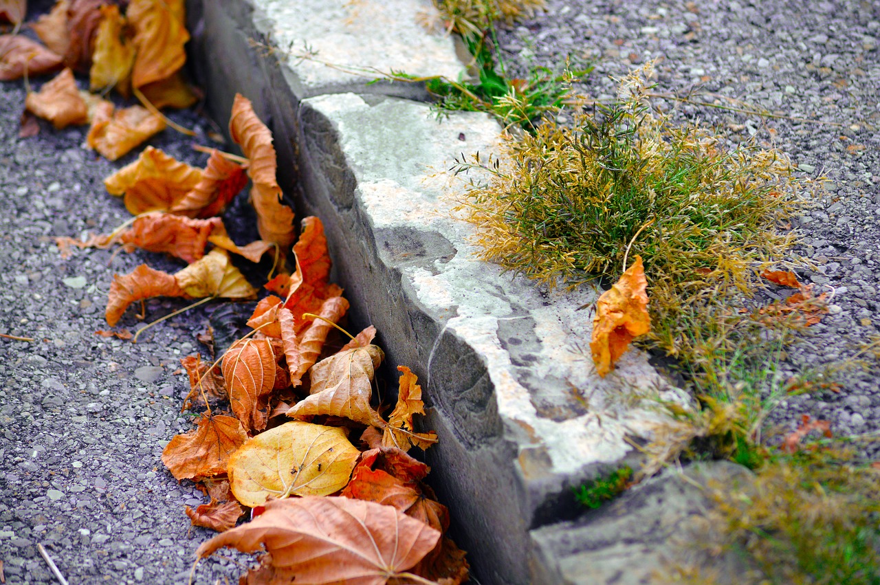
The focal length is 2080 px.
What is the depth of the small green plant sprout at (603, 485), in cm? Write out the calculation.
Edge pixels: (576, 500), (633, 471)
Real size ≈ 3.6 cm
Size in pixels = √((633 − 576)² + (500 − 471)²) = 64 px
Depth = focal length × real size / size in pixels = 2080 × 3.6 / 64 = 117.0 cm
